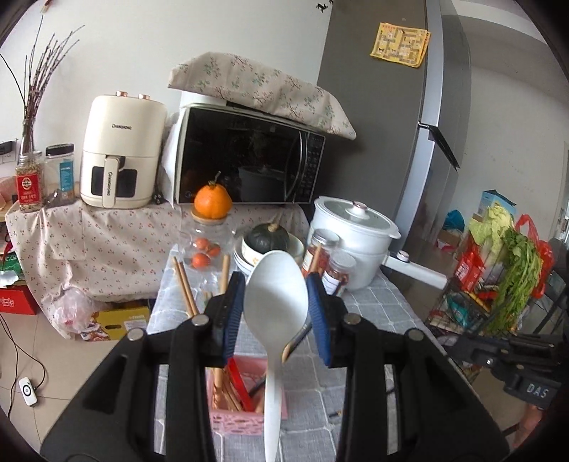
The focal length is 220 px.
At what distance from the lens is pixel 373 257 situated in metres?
0.470

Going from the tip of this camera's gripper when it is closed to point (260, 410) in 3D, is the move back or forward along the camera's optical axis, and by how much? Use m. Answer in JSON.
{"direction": "forward", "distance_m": 0.040}

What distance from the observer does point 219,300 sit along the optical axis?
9.8cm

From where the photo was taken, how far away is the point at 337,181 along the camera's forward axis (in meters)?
0.850

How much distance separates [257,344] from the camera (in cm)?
32.2

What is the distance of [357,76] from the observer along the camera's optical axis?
2.289 feet

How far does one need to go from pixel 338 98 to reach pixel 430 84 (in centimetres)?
41.1

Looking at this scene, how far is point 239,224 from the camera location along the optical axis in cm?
66.3

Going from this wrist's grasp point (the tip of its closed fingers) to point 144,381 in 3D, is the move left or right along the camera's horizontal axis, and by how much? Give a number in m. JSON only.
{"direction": "left", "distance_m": 0.045}

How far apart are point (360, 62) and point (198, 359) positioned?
3.308 feet

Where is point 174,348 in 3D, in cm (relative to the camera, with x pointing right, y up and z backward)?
(-3.5, -4.4, -6.2)

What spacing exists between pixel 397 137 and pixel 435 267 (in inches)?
52.19

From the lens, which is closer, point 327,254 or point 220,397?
point 220,397

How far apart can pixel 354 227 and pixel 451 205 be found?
8.502ft

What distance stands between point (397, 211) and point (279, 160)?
42.4 centimetres

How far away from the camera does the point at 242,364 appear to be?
201mm

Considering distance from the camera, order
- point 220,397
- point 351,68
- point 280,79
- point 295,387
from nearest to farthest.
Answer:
point 220,397 → point 295,387 → point 280,79 → point 351,68

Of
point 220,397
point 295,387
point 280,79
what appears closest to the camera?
point 220,397

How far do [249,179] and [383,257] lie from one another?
414 mm

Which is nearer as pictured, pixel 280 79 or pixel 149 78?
pixel 280 79

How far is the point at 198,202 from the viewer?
42.6 cm

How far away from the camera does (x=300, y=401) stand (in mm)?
233

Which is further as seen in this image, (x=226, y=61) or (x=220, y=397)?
(x=226, y=61)

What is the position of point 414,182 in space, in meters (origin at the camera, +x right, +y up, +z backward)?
(0.447, 0.133, -0.592)

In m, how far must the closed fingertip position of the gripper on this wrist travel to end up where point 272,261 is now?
0.012

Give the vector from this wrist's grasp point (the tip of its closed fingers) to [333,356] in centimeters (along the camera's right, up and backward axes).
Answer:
(2.1, -1.4, 6.3)

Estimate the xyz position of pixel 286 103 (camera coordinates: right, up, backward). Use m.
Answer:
(0.030, 0.321, -0.522)
